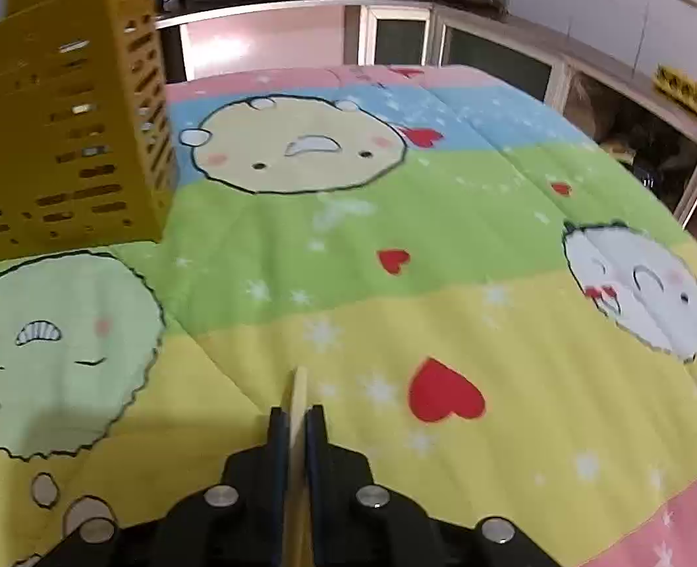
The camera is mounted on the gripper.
- Tell me how far into the scene the cartoon-print cloth at (358, 288) sits, measured from the camera. Use centimeters. No need to be exact.
- In this image, the depth of the cartoon-print cloth at (358, 288) is roughly 16 cm.
- Let me know the depth of the yellow holder at (28, 136). Use centimeters. No need to be exact.
- The depth of the yellow holder at (28, 136) is 13 cm.
- Where along the depth axis is the point at (190, 110), counting from the camera? Use centimeters. No need to be exact.
- Looking through the camera, the point at (190, 110) is about 29 cm away.
- Which one is farther, camera-wise: the point at (297, 415) or the point at (495, 299)?
- Of the point at (297, 415) and the point at (495, 299), the one with the larger depth is the point at (495, 299).
- Which of the two, the quilt at (522, 340) or the point at (249, 149), is further from the camera?
- In this photo, of the quilt at (522, 340) and the point at (249, 149), the more distant one is the point at (249, 149).
- Measure the quilt at (522, 340) to the cartoon-print cloth at (358, 288), straight line. Use centimeters. No need to be exact.
- A string stretched from the quilt at (522, 340) to the cartoon-print cloth at (358, 288) would measure 7 cm.
- What distance is the point at (549, 261) from the camera at? Use centimeters. No need to be exact.
- The distance from the camera to the point at (549, 261) is 18 cm.
